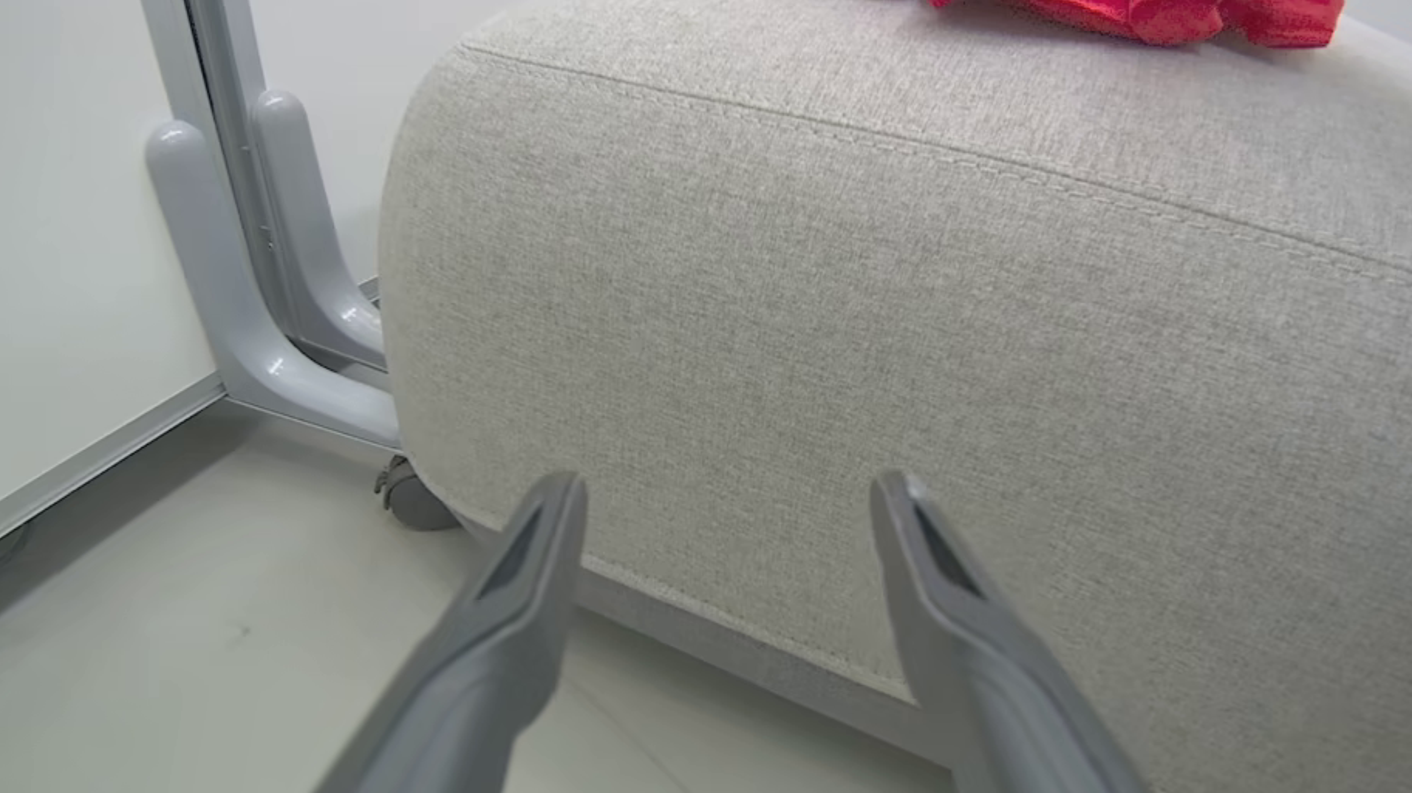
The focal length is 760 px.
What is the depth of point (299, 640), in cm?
45.2
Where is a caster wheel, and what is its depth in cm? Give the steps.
Location: (399, 496)
Edge pixels: (384, 470), (435, 530)
Apparent size = √((435 - 384)² + (530 - 470)²) = 79 px
True size ≈ 5.4 cm
Distance from the camera = focal length × true size / apparent size = 760 × 5.4 / 79 = 51.9 cm
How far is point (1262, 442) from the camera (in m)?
0.215
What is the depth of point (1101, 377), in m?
0.225
